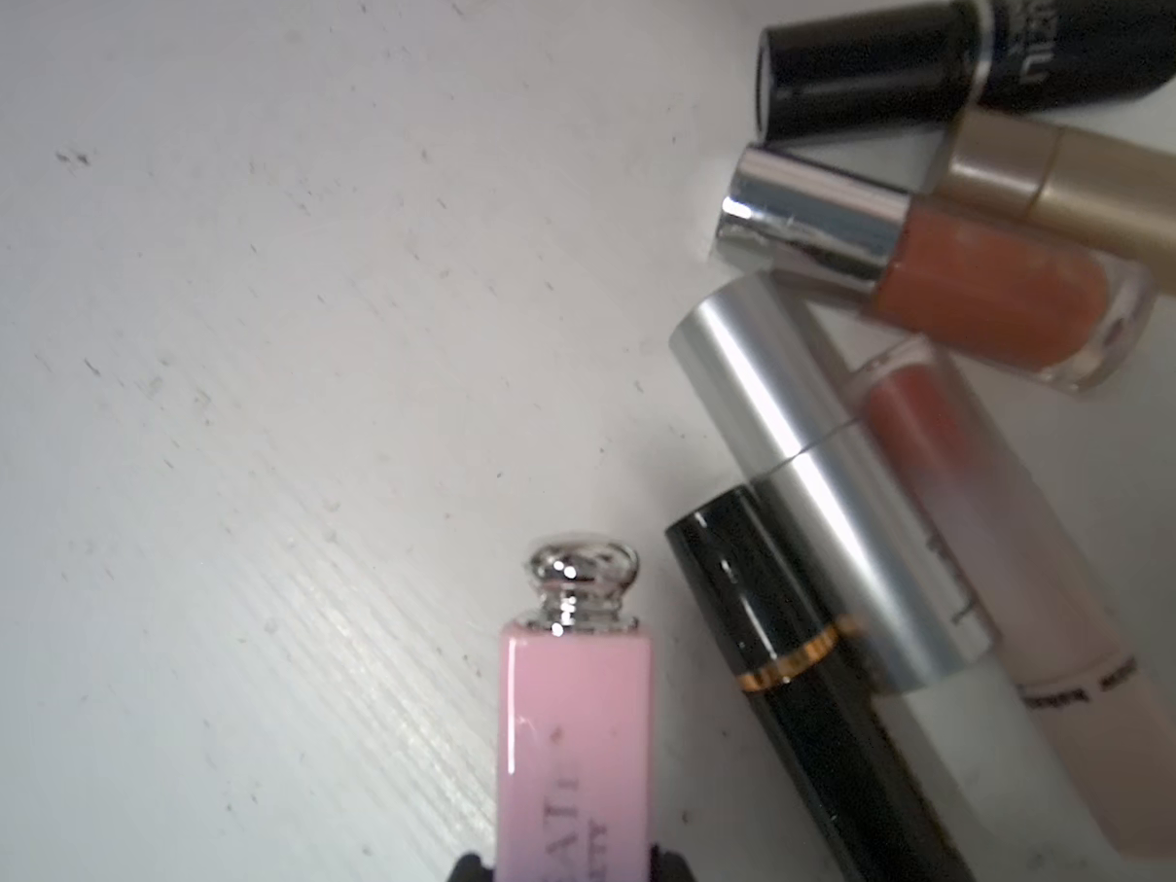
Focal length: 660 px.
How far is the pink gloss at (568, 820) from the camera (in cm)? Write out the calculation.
Physical size ~ 1.6 cm
Edges: (497, 818), (649, 823)
Apparent size = sqrt((649 - 497)**2 + (823 - 818)**2) = 152 px
Distance from the camera = focal length * physical size / apparent size = 660 * 1.6 / 152 = 6.9 cm
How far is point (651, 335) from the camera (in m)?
0.142
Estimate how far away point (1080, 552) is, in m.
0.124
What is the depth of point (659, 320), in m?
0.142
